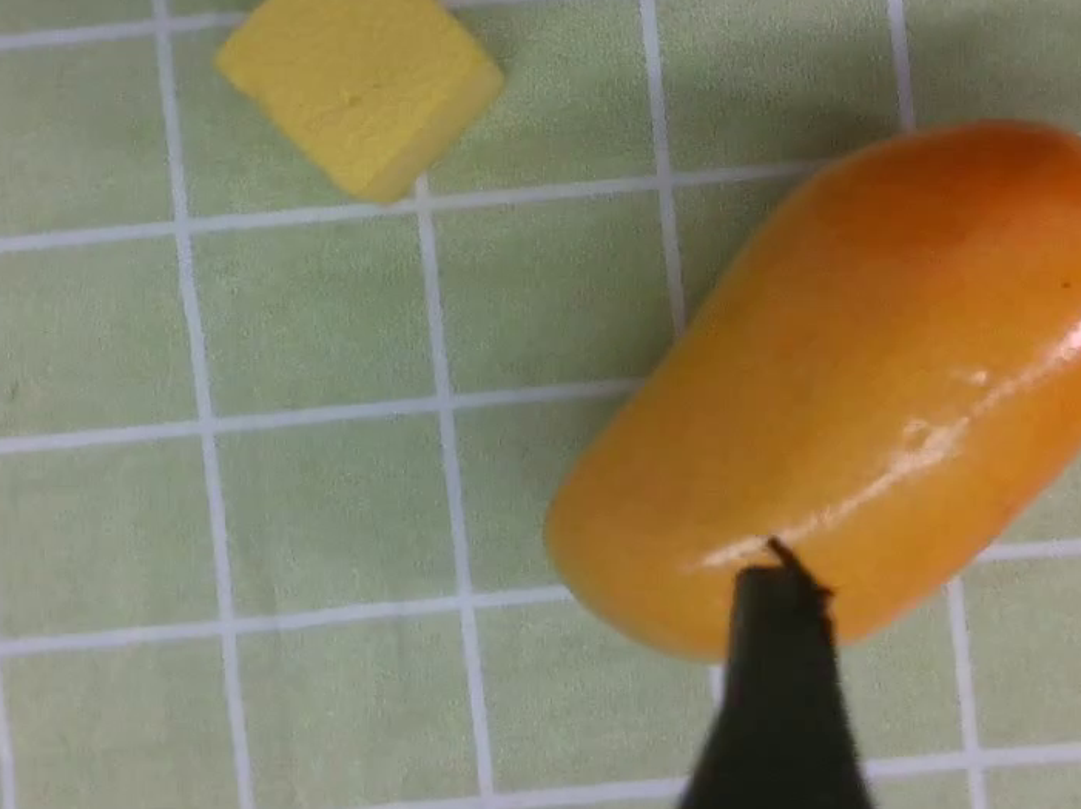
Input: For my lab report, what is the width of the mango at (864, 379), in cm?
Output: It measures about 6.3 cm.
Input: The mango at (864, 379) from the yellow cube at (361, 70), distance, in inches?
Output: Close to 4.0 in.
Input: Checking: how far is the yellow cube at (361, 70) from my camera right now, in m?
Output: Its depth is about 0.242 m.
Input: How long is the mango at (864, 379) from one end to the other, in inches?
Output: Probably 4.3 in.
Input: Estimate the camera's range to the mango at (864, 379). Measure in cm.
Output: Approximately 22.1 cm.
